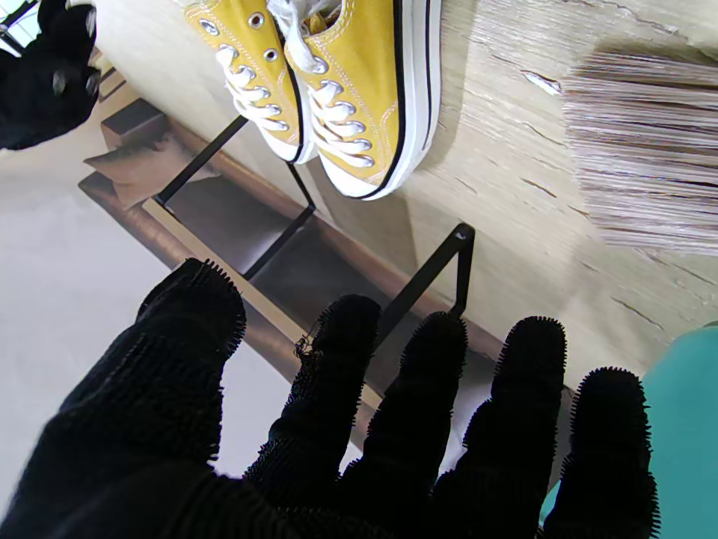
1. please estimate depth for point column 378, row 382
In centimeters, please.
52.4
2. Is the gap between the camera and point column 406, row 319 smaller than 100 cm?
yes
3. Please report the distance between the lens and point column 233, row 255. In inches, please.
25.5
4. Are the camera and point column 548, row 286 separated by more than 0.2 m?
yes
